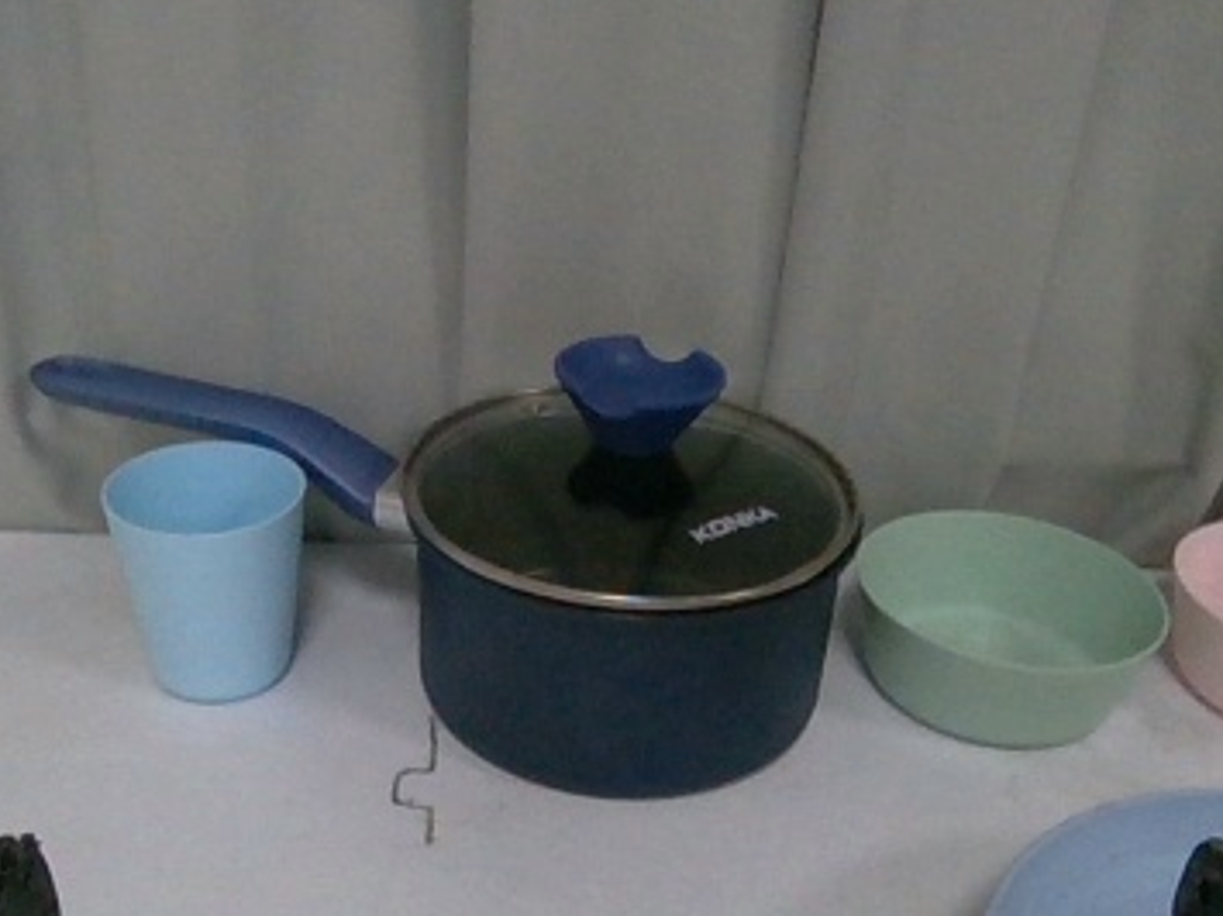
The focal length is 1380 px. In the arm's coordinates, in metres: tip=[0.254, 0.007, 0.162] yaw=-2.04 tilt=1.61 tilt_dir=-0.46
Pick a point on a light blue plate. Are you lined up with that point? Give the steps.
Light blue plate: at (1062, 910)
Going straight down, the gripper lands: below the image
Offset right in the image ≈ 0.181 m
Offset up in the image ≈ 0.238 m
Image right, in the arm's axes = (cos(yaw), sin(yaw)) = (cos(-2.04), sin(-2.04)) = (-0.452, -0.892)
Image up, in the arm's axes = (-sin(yaw), cos(yaw)) = (0.892, -0.452)
Move = offset right · image right + offset up · image up = 0.181 · (-0.452, -0.892) + 0.238 · (0.892, -0.452) = (0.130, -0.269) m
Goal = tip + move = (0.254, 0.007) + (0.130, -0.269) = (0.384, -0.262) m
Distance to move = √(0.130² + (-0.269)²) = 0.299 m
Lined up (within 0.02 m)? 0.299 ≥ 0.02, so no
